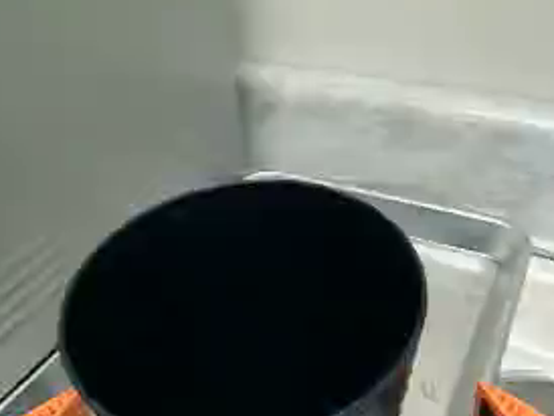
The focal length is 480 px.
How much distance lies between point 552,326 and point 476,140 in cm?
14.3

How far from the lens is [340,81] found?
0.414m

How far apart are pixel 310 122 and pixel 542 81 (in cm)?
17.3

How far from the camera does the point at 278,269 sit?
0.162 metres

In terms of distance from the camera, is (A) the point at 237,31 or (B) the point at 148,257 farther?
(A) the point at 237,31

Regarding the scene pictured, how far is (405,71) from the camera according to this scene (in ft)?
1.306

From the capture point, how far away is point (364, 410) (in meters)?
0.088

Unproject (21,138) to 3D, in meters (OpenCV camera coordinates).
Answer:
(-0.122, -0.032, 0.238)

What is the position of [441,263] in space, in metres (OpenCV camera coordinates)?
(0.123, 0.042, 0.361)

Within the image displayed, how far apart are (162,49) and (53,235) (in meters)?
0.130

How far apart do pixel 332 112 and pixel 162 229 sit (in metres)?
0.291

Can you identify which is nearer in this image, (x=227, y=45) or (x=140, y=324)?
(x=140, y=324)

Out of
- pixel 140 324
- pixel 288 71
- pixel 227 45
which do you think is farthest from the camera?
pixel 288 71

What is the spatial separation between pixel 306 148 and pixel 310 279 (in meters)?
0.290

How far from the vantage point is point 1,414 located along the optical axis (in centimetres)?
25.1

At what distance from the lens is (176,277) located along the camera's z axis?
15.3 cm

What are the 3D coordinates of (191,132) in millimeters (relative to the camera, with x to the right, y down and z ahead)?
(-61, -52, 355)

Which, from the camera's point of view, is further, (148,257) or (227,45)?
(227,45)

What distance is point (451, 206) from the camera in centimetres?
39.7

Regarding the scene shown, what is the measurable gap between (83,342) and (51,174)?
16.7 centimetres

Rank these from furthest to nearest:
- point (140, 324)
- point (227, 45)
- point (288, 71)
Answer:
point (288, 71) > point (227, 45) > point (140, 324)

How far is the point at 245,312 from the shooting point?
0.560 feet

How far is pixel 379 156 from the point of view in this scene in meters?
0.410
